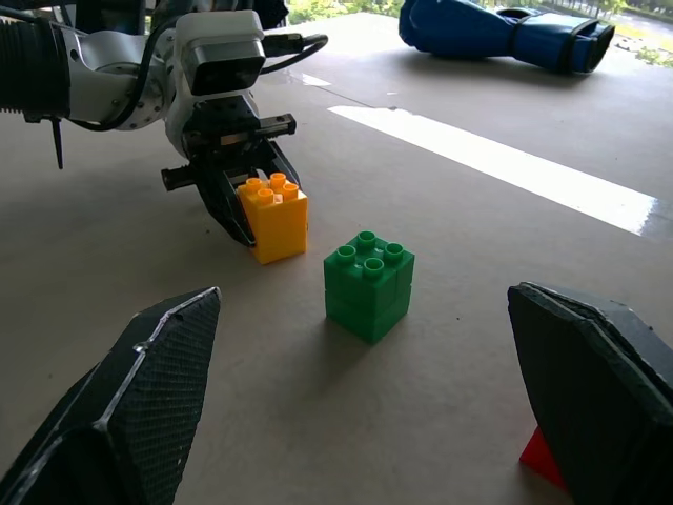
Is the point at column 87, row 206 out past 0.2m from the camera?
yes
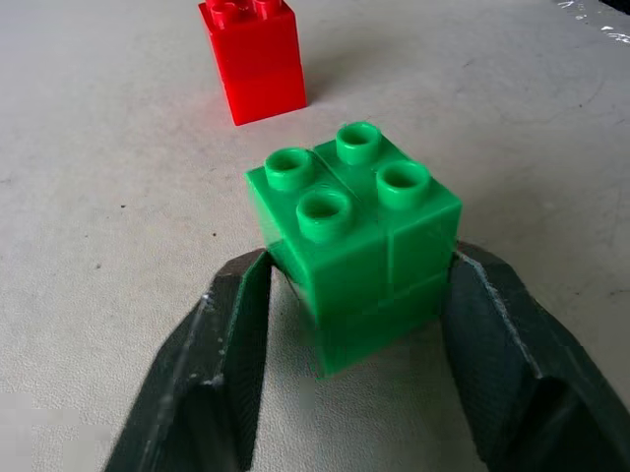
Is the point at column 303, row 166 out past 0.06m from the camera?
yes
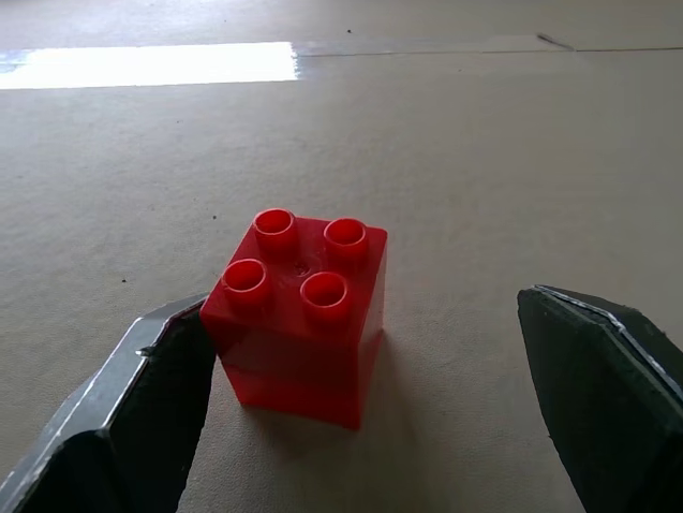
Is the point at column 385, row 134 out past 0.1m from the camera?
yes
